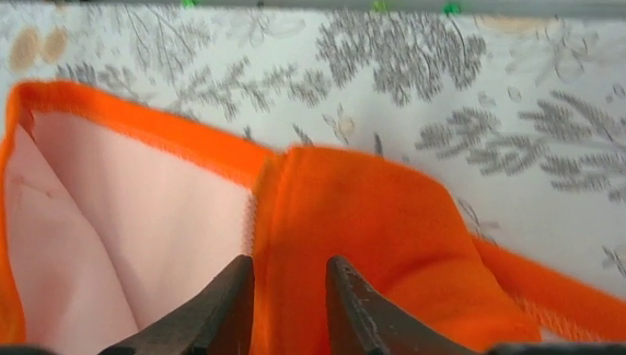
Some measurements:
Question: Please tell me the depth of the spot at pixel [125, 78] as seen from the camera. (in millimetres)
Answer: Looks like 303 mm.

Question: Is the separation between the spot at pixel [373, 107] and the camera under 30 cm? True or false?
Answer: True

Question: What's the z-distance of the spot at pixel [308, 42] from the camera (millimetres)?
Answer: Estimated at 244 mm.

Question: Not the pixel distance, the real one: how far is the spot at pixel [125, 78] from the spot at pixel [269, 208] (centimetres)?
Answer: Approximately 19.5 cm.

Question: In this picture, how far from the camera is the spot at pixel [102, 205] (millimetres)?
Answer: Estimated at 283 mm.

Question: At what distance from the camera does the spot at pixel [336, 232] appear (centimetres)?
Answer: Approximately 16.4 cm.

